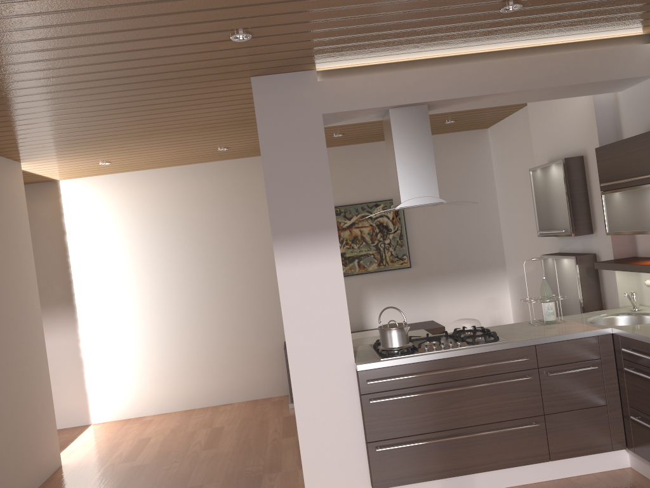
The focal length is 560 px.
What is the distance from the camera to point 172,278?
625 centimetres

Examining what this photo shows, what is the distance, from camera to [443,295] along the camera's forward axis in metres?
6.45

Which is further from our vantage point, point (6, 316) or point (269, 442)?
point (269, 442)

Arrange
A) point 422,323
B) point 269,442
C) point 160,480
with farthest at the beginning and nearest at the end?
1. point 422,323
2. point 269,442
3. point 160,480

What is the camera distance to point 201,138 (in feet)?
16.3

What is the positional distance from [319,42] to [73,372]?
4889mm

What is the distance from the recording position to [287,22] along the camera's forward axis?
8.65ft

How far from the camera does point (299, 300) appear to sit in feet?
11.2

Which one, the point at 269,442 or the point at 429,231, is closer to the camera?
the point at 269,442

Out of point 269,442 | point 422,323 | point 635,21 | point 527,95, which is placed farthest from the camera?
point 422,323

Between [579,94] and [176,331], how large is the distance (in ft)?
15.1

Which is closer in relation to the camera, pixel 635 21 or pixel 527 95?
pixel 635 21

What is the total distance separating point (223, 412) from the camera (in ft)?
19.7

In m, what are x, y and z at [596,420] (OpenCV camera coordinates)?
(1.67, 1.08, 3.45)

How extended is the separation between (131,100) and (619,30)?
10.0 ft

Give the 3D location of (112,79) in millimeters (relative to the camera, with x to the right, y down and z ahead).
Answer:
(-1173, -906, 3110)

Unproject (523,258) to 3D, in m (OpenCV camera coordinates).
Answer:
(2.11, 0.15, 5.99)

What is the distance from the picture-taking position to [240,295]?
630 centimetres

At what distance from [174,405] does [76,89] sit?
406cm

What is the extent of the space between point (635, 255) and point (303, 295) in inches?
96.7

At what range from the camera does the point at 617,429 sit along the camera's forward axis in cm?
346

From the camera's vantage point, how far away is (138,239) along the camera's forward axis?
623cm

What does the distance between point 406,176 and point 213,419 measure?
355cm
